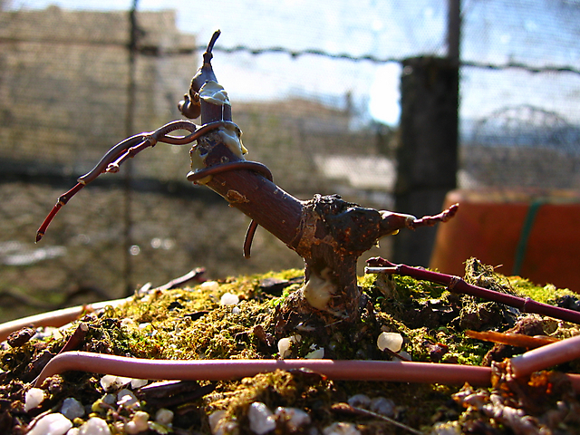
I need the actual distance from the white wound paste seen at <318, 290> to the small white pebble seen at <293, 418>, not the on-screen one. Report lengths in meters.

0.032 m

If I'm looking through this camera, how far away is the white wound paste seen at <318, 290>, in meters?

0.151 m

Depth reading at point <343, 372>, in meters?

0.136 m

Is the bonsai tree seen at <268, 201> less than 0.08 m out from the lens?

No

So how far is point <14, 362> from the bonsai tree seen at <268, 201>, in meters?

0.078 m

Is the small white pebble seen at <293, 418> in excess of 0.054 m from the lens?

Yes

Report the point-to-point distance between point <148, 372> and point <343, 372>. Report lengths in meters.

0.042 m

